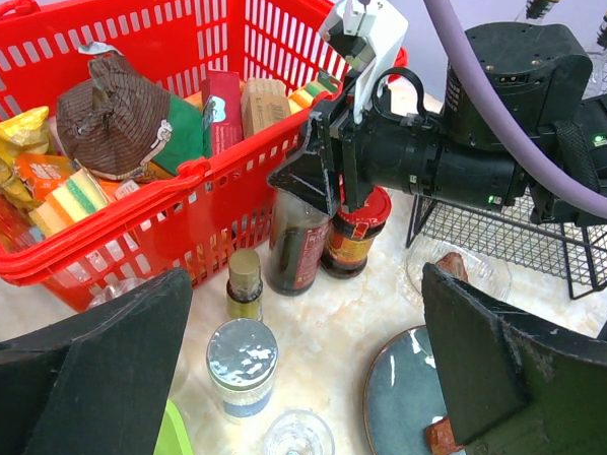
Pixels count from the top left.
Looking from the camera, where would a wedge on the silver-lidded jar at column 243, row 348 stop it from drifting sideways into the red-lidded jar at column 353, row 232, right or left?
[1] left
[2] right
2
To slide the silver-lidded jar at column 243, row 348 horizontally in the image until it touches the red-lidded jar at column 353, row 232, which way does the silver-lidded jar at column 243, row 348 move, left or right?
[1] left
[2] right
2
